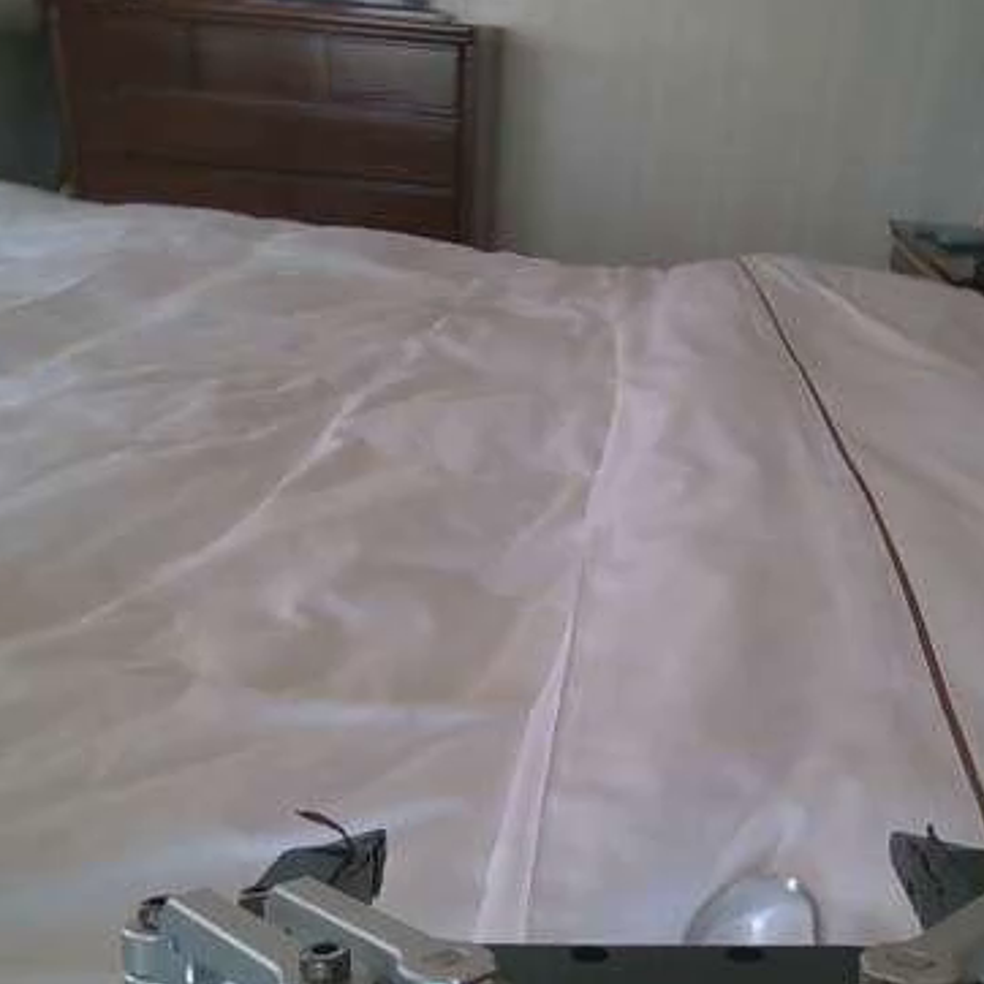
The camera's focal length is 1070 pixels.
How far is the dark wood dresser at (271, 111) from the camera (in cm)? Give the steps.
Physical size: about 116.5 cm
Opposite edges: (62, 91), (489, 133)
Apparent size = sqrt((489 - 62)^2 + (133 - 91)^2) = 429 px
Depth = focal length * physical size / apparent size = 1070 * 116.5 / 429 = 290.6 cm
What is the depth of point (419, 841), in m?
0.447
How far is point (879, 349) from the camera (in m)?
1.004
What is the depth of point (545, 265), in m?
1.563
